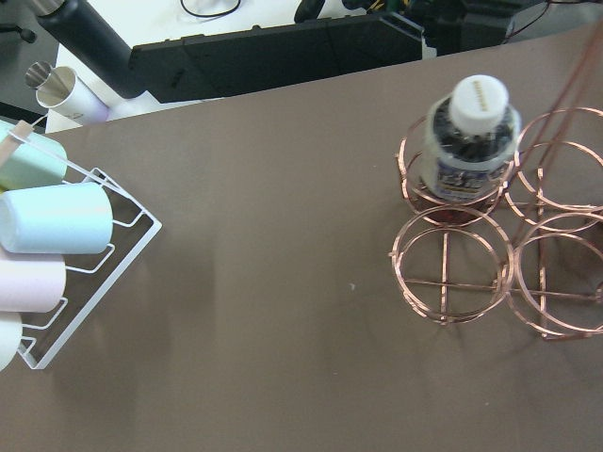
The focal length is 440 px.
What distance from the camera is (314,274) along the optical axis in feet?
1.550

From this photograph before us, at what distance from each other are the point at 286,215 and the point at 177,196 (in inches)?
5.72

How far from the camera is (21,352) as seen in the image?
20.20 inches

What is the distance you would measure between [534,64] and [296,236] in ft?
1.057

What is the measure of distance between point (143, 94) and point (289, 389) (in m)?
0.527

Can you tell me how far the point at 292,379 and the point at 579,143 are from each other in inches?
14.95

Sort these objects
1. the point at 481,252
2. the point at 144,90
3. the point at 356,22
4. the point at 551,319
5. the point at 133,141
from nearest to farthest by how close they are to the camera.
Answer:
the point at 551,319 < the point at 481,252 < the point at 356,22 < the point at 133,141 < the point at 144,90

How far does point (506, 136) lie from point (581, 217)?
186 millimetres

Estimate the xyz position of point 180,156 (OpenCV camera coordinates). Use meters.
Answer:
(-0.154, -0.091, 0.558)

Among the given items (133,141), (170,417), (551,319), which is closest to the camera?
(551,319)

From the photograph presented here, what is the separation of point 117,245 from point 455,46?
0.498 meters

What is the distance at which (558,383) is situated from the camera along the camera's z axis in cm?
39.1

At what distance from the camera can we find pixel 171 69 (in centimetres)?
62.5

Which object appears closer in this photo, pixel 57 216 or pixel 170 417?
pixel 57 216

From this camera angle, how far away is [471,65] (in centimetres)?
49.6

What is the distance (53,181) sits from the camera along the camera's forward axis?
0.468 meters

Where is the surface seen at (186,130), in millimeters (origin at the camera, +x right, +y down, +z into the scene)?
(-150, -127, 567)

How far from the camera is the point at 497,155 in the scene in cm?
30.7

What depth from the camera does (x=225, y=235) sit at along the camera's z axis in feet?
1.678

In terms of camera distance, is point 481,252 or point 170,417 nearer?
point 481,252

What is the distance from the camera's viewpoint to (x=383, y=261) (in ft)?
1.501

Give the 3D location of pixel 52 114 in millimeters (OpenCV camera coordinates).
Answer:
(-407, -187, 714)
